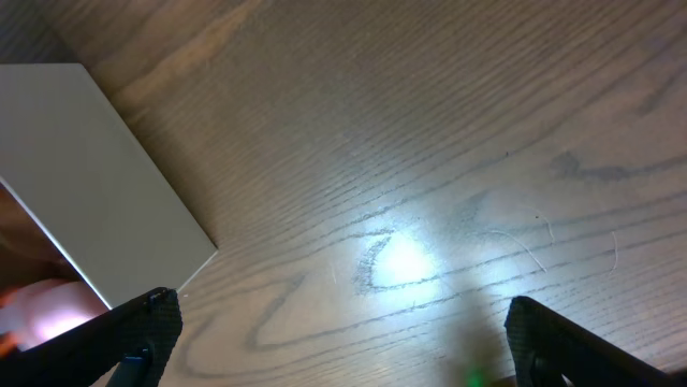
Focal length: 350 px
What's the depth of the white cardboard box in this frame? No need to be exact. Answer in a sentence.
The range from the camera to the white cardboard box is 220 millimetres.
